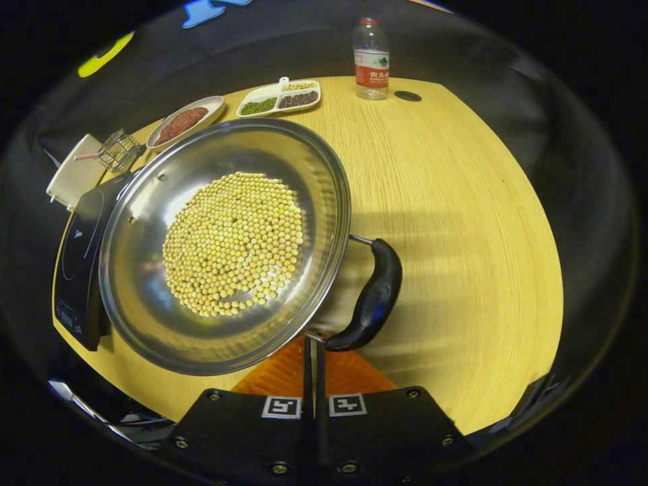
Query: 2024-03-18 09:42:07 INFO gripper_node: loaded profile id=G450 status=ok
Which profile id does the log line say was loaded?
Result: G450
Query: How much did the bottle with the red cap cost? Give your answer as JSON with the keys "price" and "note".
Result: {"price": null, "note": "The photo can't show what the bottle cost."}
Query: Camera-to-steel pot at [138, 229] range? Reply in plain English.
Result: Around 19.5 centimetres.
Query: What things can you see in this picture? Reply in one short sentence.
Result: I can see a metal pan of round yellow beans, a plastic bottle, a divided dish, a plate of reddish food, a wire basket and a black cooktop on a table.
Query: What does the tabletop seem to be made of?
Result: Light-coloured wood or wood laminate
